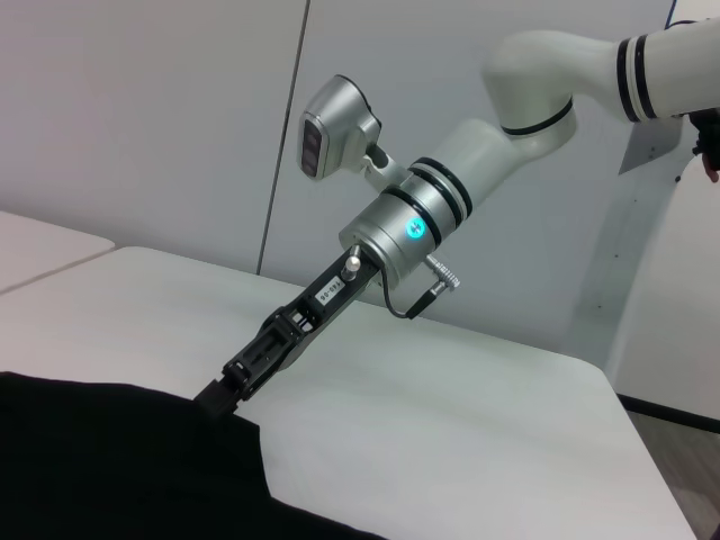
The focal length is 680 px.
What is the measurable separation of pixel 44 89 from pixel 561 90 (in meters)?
0.642

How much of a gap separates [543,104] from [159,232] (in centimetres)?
54.0

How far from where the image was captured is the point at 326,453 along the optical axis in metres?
0.475

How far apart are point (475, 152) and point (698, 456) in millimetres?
2384

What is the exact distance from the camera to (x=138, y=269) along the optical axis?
76.9 centimetres

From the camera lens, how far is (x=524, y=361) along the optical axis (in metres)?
0.755

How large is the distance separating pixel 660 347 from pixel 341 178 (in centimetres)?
201.2

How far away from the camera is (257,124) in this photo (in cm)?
81.9

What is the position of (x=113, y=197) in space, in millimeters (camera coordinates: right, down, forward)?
(-302, -97, 871)

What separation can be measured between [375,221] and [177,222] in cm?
46.2

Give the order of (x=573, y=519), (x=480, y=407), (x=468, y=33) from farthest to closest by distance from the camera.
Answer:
(x=468, y=33) → (x=480, y=407) → (x=573, y=519)

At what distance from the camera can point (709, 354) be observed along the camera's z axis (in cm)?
248.8

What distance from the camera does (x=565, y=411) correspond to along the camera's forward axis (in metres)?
0.641

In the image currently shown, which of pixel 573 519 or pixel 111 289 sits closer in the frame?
pixel 573 519

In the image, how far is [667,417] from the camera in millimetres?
2569

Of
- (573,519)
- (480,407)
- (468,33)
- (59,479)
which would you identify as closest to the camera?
(59,479)

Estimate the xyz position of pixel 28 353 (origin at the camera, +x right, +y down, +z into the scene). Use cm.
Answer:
(-24.4, 6.0, 52.1)

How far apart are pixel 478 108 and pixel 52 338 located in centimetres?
50.4

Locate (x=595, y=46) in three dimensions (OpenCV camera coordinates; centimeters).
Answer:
(16.4, -15.4, 46.8)

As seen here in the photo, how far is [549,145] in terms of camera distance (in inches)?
20.69

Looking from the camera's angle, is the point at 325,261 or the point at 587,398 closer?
the point at 587,398

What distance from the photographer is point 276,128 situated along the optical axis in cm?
81.8
